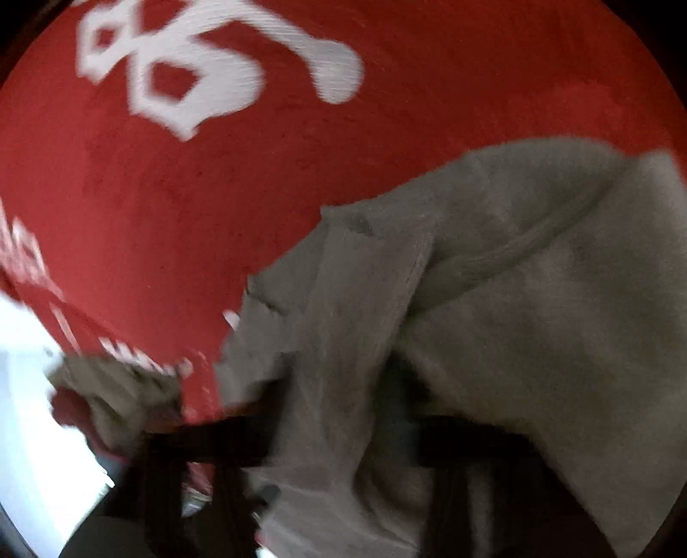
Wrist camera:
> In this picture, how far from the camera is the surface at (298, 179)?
About 15.2 cm.
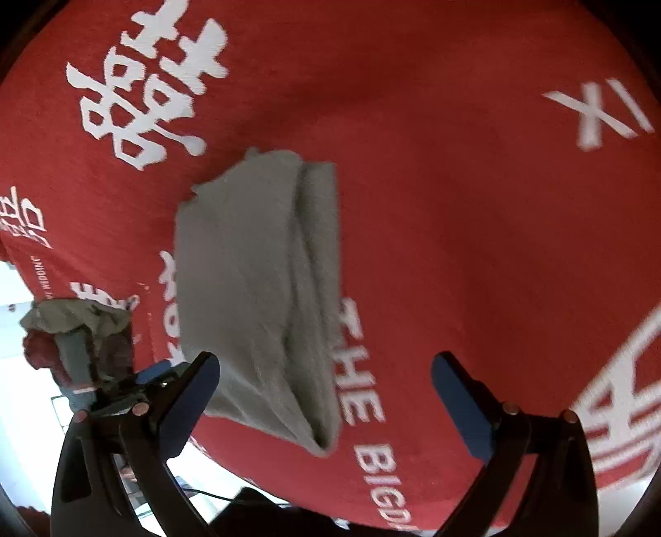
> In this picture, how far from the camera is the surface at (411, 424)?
About 15.5 cm.
